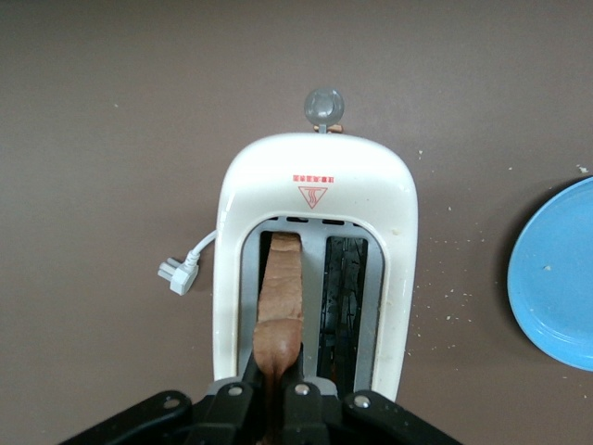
Give the 3D distance separating the surface at [447, 108] and the surface at [44, 257]. Use mm. A rough figure will do. Reply in plain English. Just about 473 millimetres.
Give the 3D distance separating the surface at [263, 92] and the surface at [202, 298]. Use mm. A rough figure will do. Reply in plain English. Just about 234 millimetres.
Give the 3D distance separating the surface at [58, 273] and the surface at [535, 278]. Use mm. A rough figure will do. Reply in plain English. Just about 524 millimetres.
please estimate depth for the surface at [554, 26]
Use mm. A rough figure will do. Reply in plain English. Roughly 327 millimetres from the viewpoint.
the depth at the surface at [535, 278], in mm? A rough figure will do. Reply in plain English. About 358 millimetres from the camera.
Give me the range from the camera to the surface at [202, 298]. Use mm. A rough figure will do. Reply in plain English. Roughly 407 millimetres from the viewpoint.
How far is the surface at [263, 92] from me, looking through this camera, in mm? A rough figure will do. Reply in plain English. Depth: 361 millimetres.
How far off is the surface at [44, 257] from whoever took this picture, in mm? A rough figure will do. Reply in plain English. Looks like 417 millimetres.
